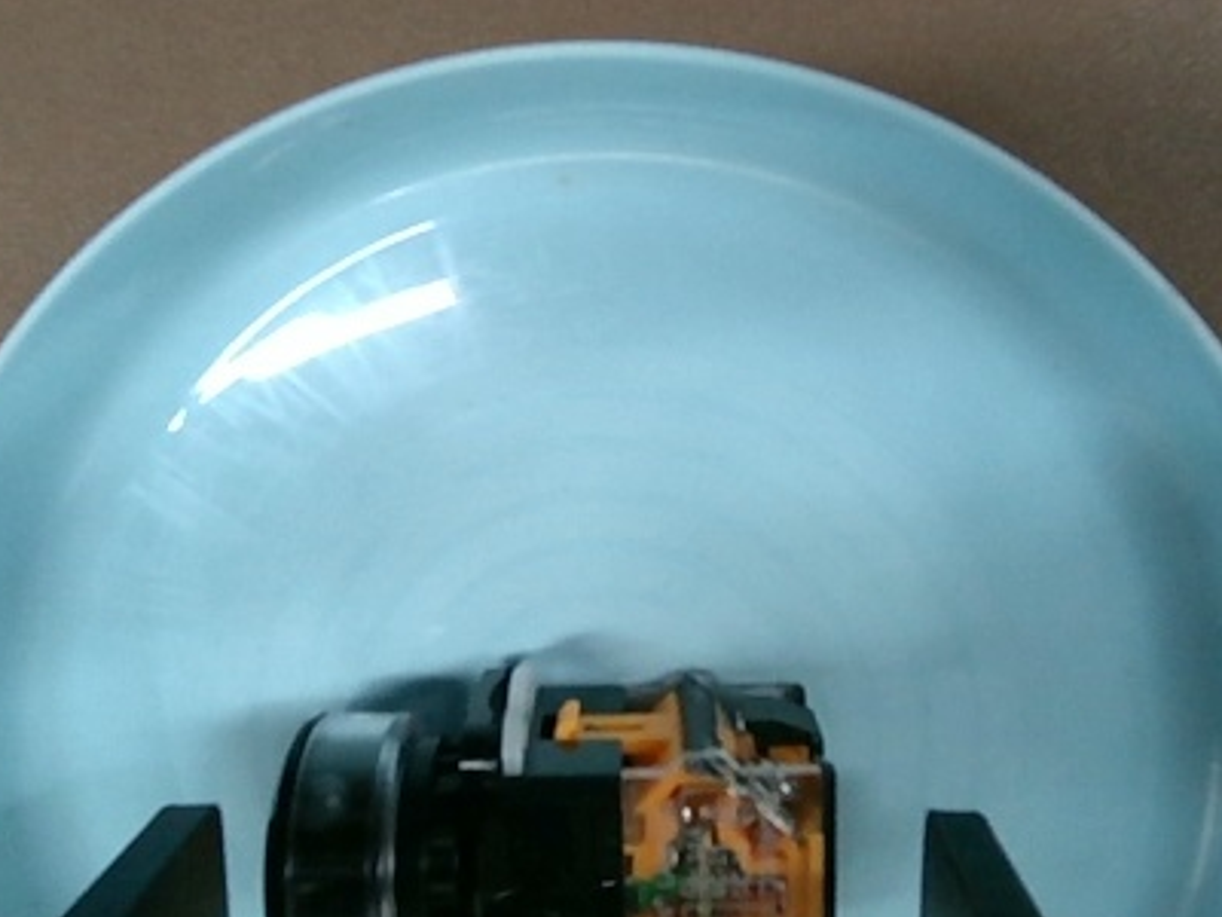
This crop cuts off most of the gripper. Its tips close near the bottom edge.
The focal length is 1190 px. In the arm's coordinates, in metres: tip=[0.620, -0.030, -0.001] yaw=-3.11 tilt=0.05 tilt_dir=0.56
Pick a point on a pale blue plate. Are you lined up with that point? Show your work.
Pale blue plate: pixel (578, 264)
Going straight down, the gripper lands at: (574, 876)
Gap right in the image ~ 0.004 m
Gap up in the image ~ 0.084 m
Image right, in the arm's axes = (cos(yaw), sin(yaw)) = (cos(-3.11), sin(-3.11)) = (-1.000, -0.032)
Image up, in the arm's axes = (-sin(yaw), cos(yaw)) = (0.032, -1.000)
Move = gap right * image right + gap up * image up = 0.004 * (-1.000, -0.032) + 0.084 * (0.032, -1.000) = (-0.001, -0.084) m
Goal = tip + move = (0.620, -0.030) + (-0.001, -0.084) = (0.619, -0.114) m
Length of the move = sqrt((-0.001)**2 + (-0.084)**2) = 0.084 m
Lined up (within 0.02 m)? 0.084 >= 0.02, so no
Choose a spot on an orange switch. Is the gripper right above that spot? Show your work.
Orange switch: pixel (563, 860)
Going straight down, the gripper lands at: (574, 876)
Gap right in the image ~ 0.002 m
Gap up in the image ~ 0.015 m
Image right, in the arm's axes = (cos(yaw), sin(yaw)) = (cos(-3.11), sin(-3.11)) = (-1.000, -0.032)
Image up, in the arm's axes = (-sin(yaw), cos(yaw)) = (0.032, -1.000)
Move = gap right * image right + gap up * image up = 0.002 * (-1.000, -0.032) + 0.015 * (0.032, -1.000) = (-0.002, -0.015) m
Goal = tip + move = (0.620, -0.030) + (-0.002, -0.015) = (0.618, -0.045) m
Length of the move = sqrt((-0.002)**2 + (-0.015)**2) = 0.015 m
Lined up (within 0.02 m)? 0.015 < 0.02, so yes
